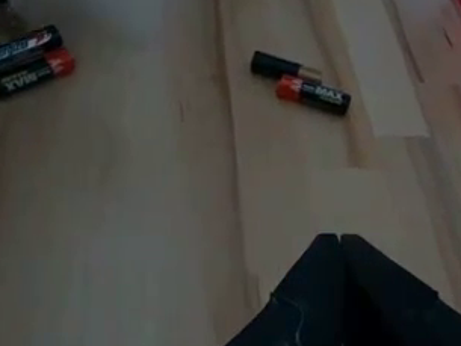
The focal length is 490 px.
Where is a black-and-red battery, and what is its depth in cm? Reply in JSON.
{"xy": [32, 61], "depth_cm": 28.8}
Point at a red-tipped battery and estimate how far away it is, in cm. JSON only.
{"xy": [324, 98], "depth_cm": 31.9}
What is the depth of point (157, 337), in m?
0.23
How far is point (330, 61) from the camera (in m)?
0.36
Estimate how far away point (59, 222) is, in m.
0.25
